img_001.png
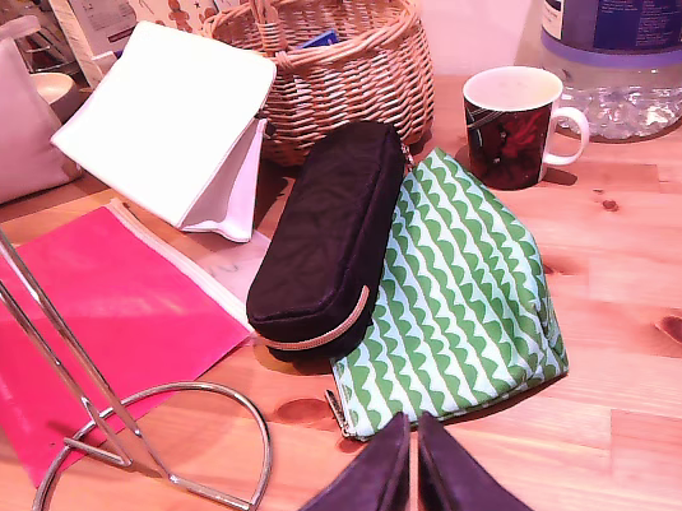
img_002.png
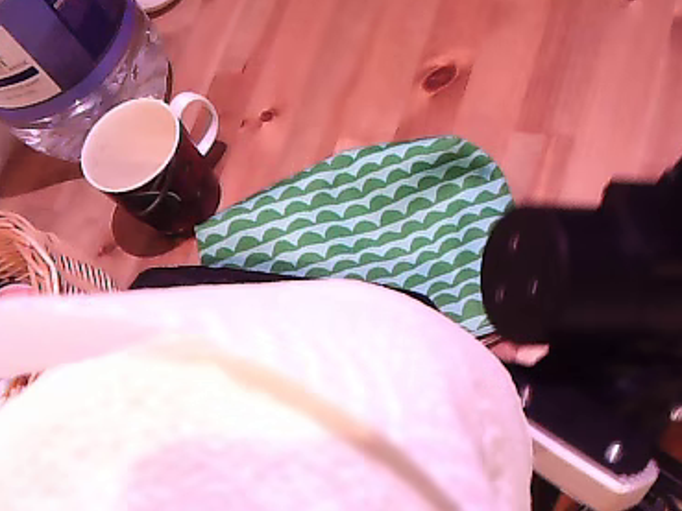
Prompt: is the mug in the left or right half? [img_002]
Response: Left.

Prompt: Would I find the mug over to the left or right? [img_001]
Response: Right.

